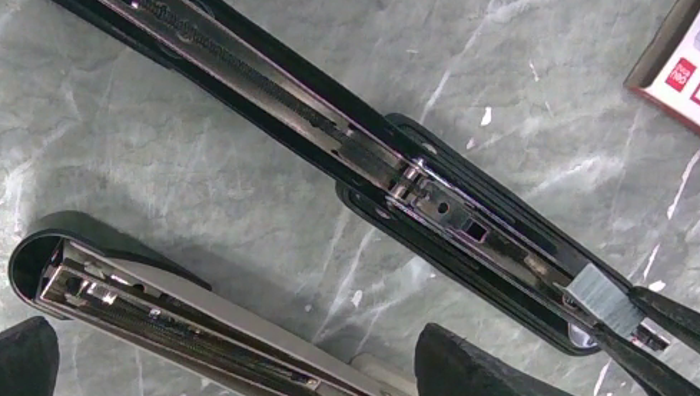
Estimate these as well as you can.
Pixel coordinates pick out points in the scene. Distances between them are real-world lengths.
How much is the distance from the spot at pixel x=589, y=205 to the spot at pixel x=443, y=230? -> Roughly 3.4 in.
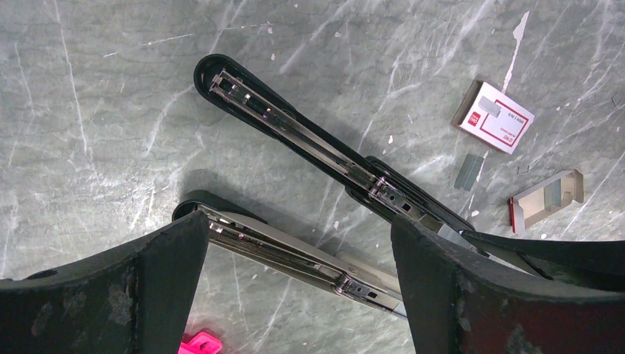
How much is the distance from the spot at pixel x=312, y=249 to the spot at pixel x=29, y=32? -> Roughly 8.5 in.
